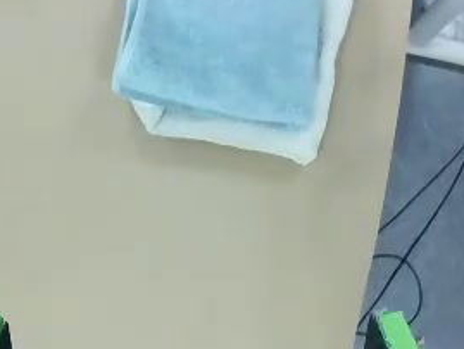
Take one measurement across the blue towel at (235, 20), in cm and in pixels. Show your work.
Actual span: about 17.7 cm
Edge pixels: (126, 6), (319, 32)
Apparent span = sqrt((319 - 126)^2 + (32 - 6)^2) = 195 px
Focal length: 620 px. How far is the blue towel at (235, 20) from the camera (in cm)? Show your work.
Distance from the camera = focal length * actual span / apparent span = 620 * 17.7 / 195 = 56.3 cm
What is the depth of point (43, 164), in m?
0.576
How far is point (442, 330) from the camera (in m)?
1.375
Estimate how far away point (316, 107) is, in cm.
52.8
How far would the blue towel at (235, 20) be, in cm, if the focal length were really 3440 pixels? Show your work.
Distance from the camera = focal length * actual span / apparent span = 3440 * 17.7 / 195 = 312.2 cm
